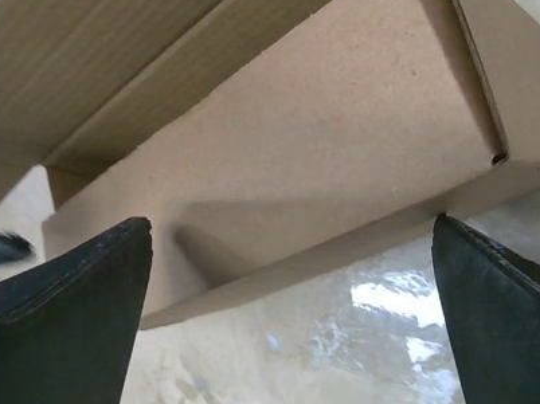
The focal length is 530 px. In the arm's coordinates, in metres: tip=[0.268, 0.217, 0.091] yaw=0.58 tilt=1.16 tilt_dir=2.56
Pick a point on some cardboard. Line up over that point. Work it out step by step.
Cardboard: at (415, 102)
Where the gripper would land: (289, 228)
Error right in the image ≈ 0.049 m
Error up in the image ≈ 0.025 m
Image right, in the arm's axes = (cos(yaw), sin(yaw)) = (cos(0.58), sin(0.58)) = (0.836, 0.548)
Image up, in the arm's axes = (-sin(yaw), cos(yaw)) = (-0.548, 0.836)
Move = error right × image right + error up × image up = 0.049 × (0.836, 0.548) + 0.025 × (-0.548, 0.836) = (0.027, 0.048) m
New position = tip + move = (0.268, 0.217) + (0.027, 0.048) = (0.295, 0.265) m
Distance to move = √(0.027² + 0.048²) = 0.055 m
Lined up already (within 0.02 m)? 0.055 ≥ 0.02, so no
